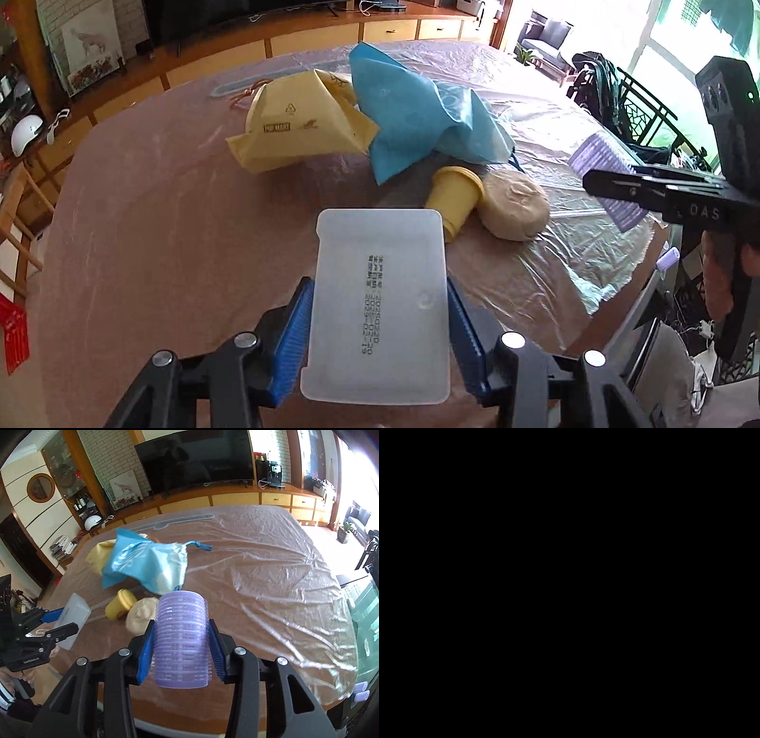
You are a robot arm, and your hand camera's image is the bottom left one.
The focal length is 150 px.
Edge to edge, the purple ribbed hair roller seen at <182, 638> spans 0.036m.
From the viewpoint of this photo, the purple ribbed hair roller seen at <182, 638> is 0.087m away.
